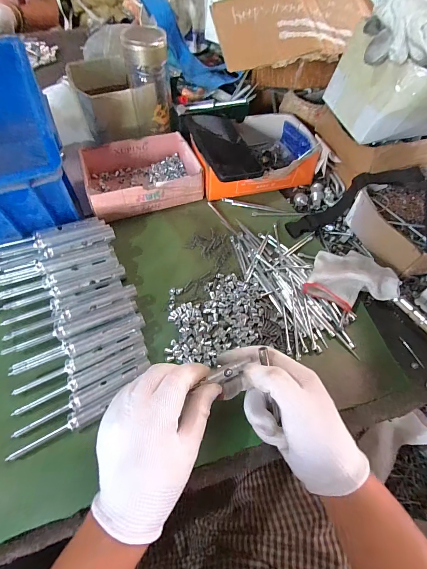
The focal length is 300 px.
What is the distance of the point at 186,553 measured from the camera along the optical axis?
43.2 centimetres

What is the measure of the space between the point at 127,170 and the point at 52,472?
0.51m

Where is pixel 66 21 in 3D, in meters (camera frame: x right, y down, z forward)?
(-1.024, -1.827, 2.080)

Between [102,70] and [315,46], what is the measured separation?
40.5cm

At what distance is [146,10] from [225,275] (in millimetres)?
526

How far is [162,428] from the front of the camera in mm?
223

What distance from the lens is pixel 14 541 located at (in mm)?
261

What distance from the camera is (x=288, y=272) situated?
1.344 feet

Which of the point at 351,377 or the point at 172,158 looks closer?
the point at 351,377

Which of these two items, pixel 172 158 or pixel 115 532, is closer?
pixel 115 532

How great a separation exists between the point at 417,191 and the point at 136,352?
1.440ft

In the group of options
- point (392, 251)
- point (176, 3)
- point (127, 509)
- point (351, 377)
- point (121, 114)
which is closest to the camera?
point (127, 509)

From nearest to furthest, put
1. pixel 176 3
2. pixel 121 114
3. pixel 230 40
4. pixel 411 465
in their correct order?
pixel 230 40
pixel 121 114
pixel 176 3
pixel 411 465

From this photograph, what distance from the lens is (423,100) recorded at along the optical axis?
13.81 inches

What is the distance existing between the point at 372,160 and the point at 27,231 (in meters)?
0.50

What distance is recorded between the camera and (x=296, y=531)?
0.36 meters

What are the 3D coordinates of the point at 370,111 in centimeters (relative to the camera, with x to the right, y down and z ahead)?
(20.1, -22.2, 38.4)

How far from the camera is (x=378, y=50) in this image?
0.34 meters

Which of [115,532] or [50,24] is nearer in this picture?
[115,532]

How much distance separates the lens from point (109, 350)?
34.4 centimetres

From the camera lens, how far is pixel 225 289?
40.0cm

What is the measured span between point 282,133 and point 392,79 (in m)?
0.23

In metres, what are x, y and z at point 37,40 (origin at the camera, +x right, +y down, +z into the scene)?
(-0.481, -0.666, 0.816)
